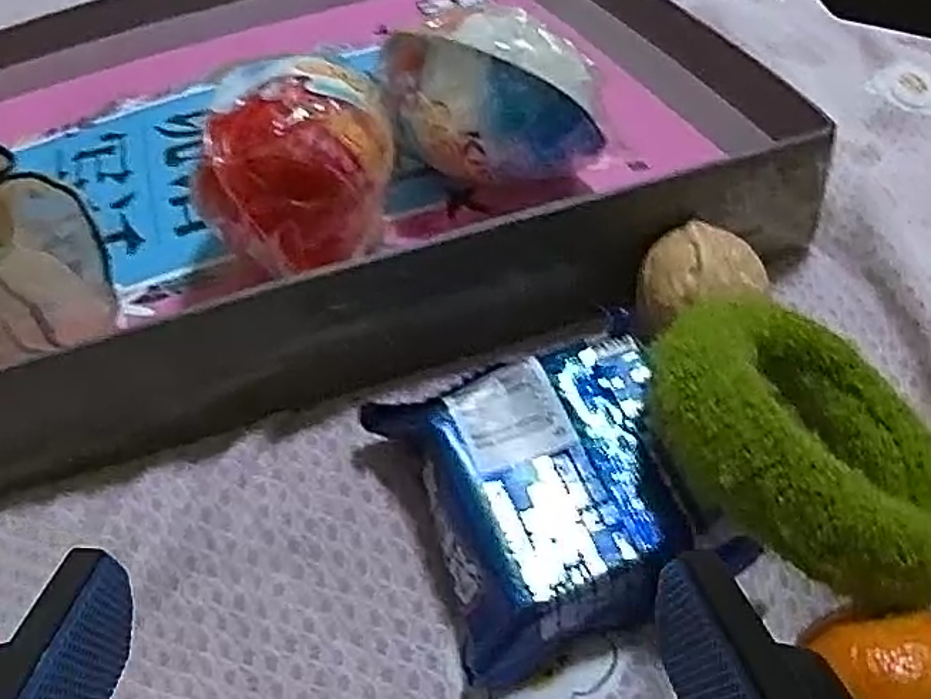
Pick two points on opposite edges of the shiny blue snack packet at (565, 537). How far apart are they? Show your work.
Actual size ≈ 5.8 cm
Edges: (496, 369), (605, 634)
Size in pixels = √((605 − 496)² + (634 − 369)²) = 287 px
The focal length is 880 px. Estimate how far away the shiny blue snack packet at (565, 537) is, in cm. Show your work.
Depth = focal length × actual size / size in pixels = 880 × 5.8 / 287 = 17.8 cm
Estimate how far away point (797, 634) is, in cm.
14.9
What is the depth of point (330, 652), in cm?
16.6
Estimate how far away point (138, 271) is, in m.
0.243
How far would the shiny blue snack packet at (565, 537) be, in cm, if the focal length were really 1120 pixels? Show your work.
Depth = focal length × actual size / size in pixels = 1120 × 5.8 / 287 = 22.6 cm
